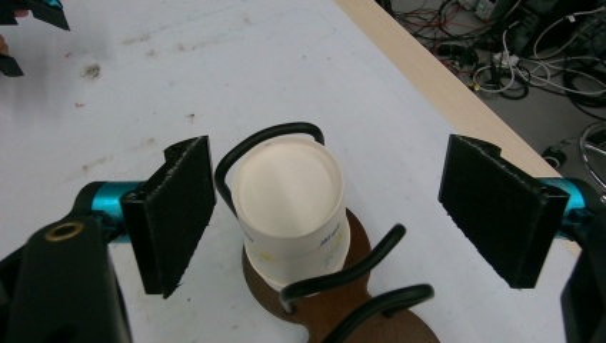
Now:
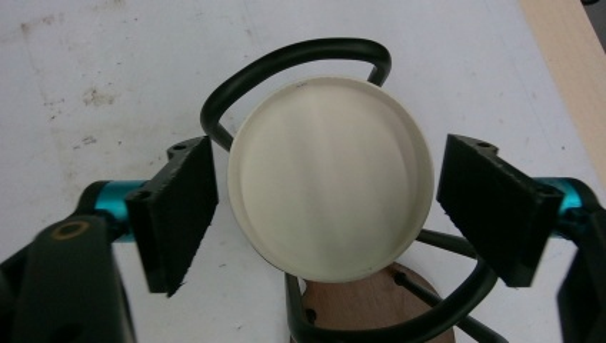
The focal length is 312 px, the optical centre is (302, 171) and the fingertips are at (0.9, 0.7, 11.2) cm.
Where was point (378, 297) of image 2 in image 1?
[373, 334]
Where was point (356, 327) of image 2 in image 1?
out of view
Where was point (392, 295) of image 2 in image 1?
[384, 329]
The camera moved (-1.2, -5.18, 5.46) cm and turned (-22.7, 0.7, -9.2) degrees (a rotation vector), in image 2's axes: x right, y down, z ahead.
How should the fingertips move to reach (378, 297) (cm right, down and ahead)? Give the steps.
In image 1: (373, 334)
Lens distortion: small
With the camera's turn undone = (373, 334) rotated by (22.7, -0.7, 9.2) degrees = (346, 205)
Disparity in y = 205 - 297 = -92 px
Pixels from centre = 205 - 171 = 34 px
Depth = (focal length * move down - pixels from centre * move ahead) / disparity = (312 * (-5.18) - 34 * 5.46) / (-92) = (-1616.16 - 185.64) / (-92) = -1801.8 / (-92) = 19.6 cm
Right of the camera = (x - centre x) * depth / focal length = (378 - 302) * 19.6 / 312 = 4.8 cm
Down from the camera = (y - centre y) * depth / focal length = (297 - 171) * 19.6 / 312 = 7.9 cm
Offset = (right, down, depth) - fingertips = (4.8, 7.9, 19.6) - (0.9, 0.7, 11.2) = (3.9, 7.2, 8.4) cm
Would closing now pinch that exact spot? no
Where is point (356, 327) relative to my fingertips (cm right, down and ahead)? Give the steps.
In image 1: out of view, so can't triangulate
Depth by eye ≈ 19.8 cm
Right of the camera = (x - centre x) * depth / focal length = (356 - 302) * 19.8 / 312 = 3.4 cm
Down from the camera = (y - centre y) * depth / focal length = (327 - 171) * 19.8 / 312 = 9.9 cm
Offset = (right, down, depth) - fingertips = (3.4, 9.9, 19.8) - (0.9, 0.7, 11.2) = (2.5, 9.2, 8.6) cm
Would closing now pinch that exact spot? no
